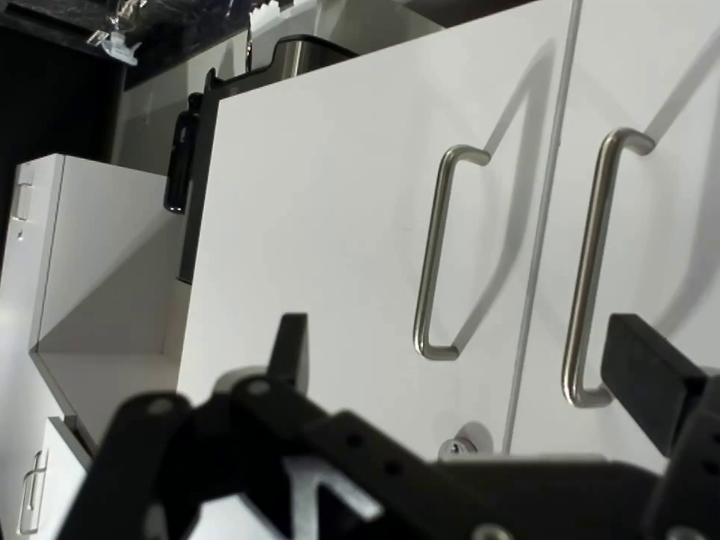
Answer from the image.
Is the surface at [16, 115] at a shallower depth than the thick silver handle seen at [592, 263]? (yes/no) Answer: No.
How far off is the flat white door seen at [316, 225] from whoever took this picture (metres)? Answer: 0.409 metres.
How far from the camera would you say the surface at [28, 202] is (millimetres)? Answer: 1539 millimetres.
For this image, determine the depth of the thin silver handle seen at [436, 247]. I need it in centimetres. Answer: 28.3 centimetres.
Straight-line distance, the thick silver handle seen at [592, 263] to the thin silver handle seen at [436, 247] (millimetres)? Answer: 86 millimetres.
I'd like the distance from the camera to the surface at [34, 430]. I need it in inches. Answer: 42.2 inches.
